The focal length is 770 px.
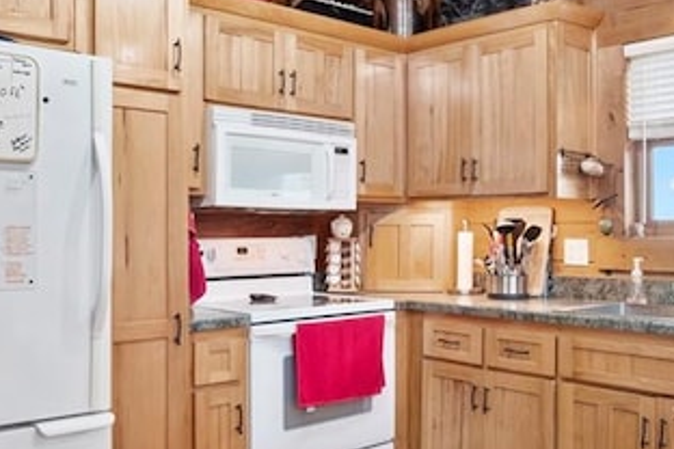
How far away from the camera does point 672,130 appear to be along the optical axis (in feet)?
10.5

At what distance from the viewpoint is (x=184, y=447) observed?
2.62 meters

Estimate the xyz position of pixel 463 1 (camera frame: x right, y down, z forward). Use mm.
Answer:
(586, -1038, 3574)

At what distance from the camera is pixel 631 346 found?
260 cm

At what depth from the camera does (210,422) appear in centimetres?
271

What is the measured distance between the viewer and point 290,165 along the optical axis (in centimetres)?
324

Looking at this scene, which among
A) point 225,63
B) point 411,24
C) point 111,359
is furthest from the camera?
point 411,24

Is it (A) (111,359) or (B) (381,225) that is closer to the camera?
(A) (111,359)

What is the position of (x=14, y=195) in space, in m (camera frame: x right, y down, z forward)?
(-0.84, -0.08, 2.03)

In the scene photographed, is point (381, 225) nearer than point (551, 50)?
No

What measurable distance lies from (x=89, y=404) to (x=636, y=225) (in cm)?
230

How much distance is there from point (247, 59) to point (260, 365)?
1.22m

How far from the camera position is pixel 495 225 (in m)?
3.60

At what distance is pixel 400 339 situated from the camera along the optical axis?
335 cm

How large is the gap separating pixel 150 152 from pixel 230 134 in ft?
1.77

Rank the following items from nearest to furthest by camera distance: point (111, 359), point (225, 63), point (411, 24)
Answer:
point (111, 359) < point (225, 63) < point (411, 24)

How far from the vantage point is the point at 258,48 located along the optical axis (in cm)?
316

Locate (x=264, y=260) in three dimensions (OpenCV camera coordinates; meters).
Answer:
(-0.33, 0.16, 3.52)

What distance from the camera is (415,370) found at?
3.35 metres

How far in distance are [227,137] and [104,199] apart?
0.91m

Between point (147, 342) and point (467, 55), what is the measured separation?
75.2 inches

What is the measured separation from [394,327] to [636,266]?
1.03 meters

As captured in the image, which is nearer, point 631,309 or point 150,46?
point 150,46
